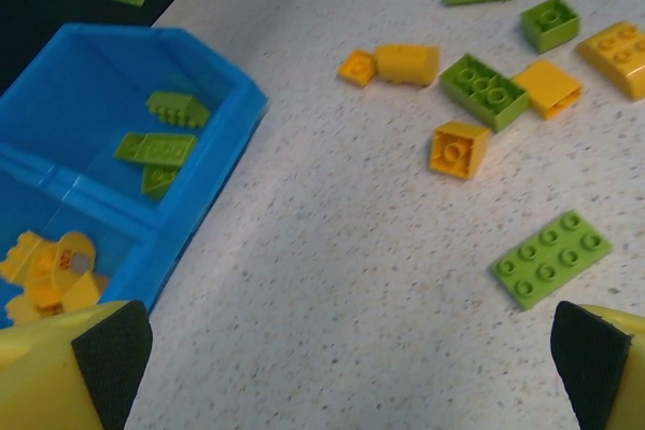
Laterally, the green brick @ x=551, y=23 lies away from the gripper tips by 15.5 centimetres to the right.
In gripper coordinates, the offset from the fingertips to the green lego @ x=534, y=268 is 11.1 centimetres to the right, 9.5 centimetres down and 13.2 centimetres forward.
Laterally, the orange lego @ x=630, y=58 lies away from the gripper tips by 19.0 centimetres to the right.
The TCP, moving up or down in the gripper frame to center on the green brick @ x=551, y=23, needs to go 2.8 centimetres up.
